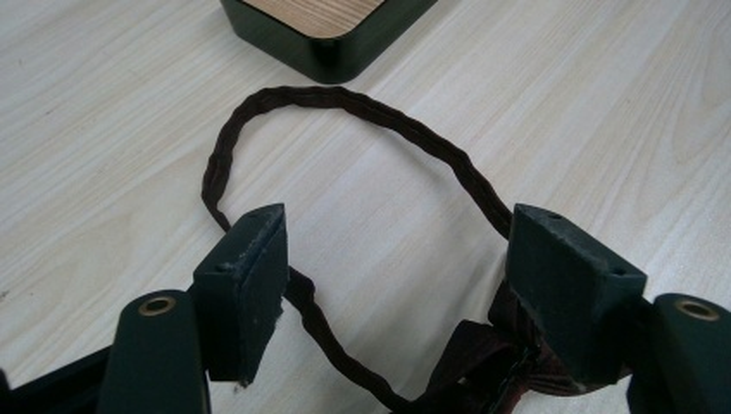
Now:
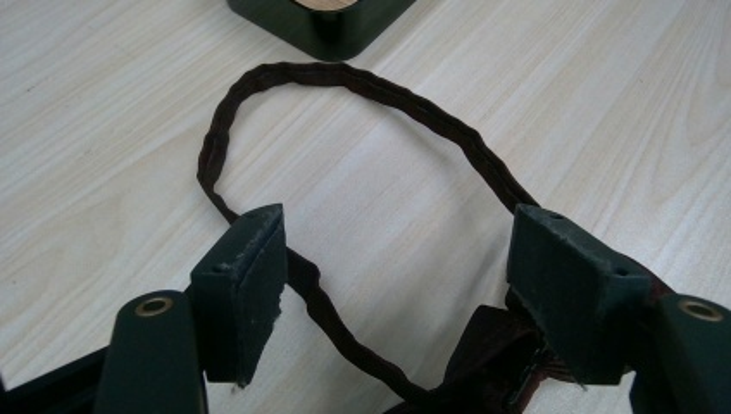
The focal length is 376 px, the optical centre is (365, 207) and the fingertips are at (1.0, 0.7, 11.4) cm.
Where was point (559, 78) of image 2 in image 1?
[548, 99]
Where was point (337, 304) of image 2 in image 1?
[330, 317]
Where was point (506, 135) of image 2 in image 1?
[495, 155]
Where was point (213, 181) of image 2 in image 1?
[216, 199]
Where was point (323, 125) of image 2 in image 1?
[321, 145]
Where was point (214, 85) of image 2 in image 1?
[220, 107]
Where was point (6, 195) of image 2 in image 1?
[25, 212]
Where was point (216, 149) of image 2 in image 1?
[219, 169]
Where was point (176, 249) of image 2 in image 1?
[181, 263]
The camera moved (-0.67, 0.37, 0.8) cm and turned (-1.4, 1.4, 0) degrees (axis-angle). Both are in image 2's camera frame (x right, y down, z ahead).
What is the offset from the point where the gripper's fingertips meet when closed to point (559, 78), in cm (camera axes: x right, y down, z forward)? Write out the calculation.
Same point in image 1: (548, 99)
Lens distortion: small
Corrected for the turn = (548, 99) rotated by (1.4, -1.4, 0) degrees = (538, 90)
Disparity in x = 538 − 559 = -21 px
Pixels from centre = 538 − 365 = 173 px
Depth = (focal length × move right − pixels from centre × move ahead) / disparity = (376 × (-0.67) − 173 × 0.8) / (-21) = (-251.92 − 138.4) / (-21) = -390.32 / (-21) = 18.6 cm
Right of the camera = (x − centre x) × depth / focal length = (559 − 365) × 18.6 / 376 = 9.6 cm
Down from the camera = (y − centre y) × depth / focal length = (78 − 207) × 18.6 / 376 = -6.4 cm
Offset = (right, down, depth) − fingertips = (9.6, -6.4, 18.6) − (1.0, 0.7, 11.4) = (8.6, -7.1, 7.2) cm
Between the fingers? no
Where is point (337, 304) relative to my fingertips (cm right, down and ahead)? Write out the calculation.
Same point in image 1: (330, 317)
Lens distortion: small
Corrected for the turn = (330, 317) rotated by (1.4, -1.4, 0) degrees = (321, 307)
Disparity in x = 321 − 337 = -16 px
Pixels from centre = 321 − 365 = -44 px
Depth = (focal length × move right − pixels from centre × move ahead) / disparity = (376 × (-0.67) − (-44) × 0.8) / (-16) = (-251.92 − (-35.2)) / (-16) = -216.72 / (-16) = 13.5 cm
Right of the camera = (x − centre x) × depth / focal length = (337 − 365) × 13.5 / 376 = -1.0 cm
Down from the camera = (y − centre y) × depth / focal length = (304 − 207) × 13.5 / 376 = 3.5 cm
Offset = (right, down, depth) − fingertips = (-1.0, 3.5, 13.5) − (1.0, 0.7, 11.4) = (-2.0, 2.8, 2.1) cm
Between the fingers? no
